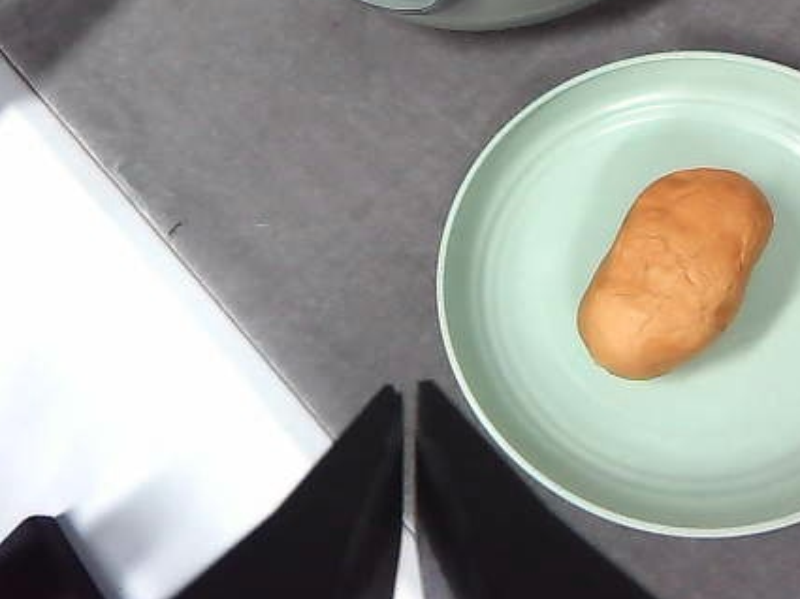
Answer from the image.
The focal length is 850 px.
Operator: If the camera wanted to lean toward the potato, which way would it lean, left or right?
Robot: Right
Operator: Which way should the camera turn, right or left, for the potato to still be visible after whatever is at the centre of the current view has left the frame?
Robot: Right
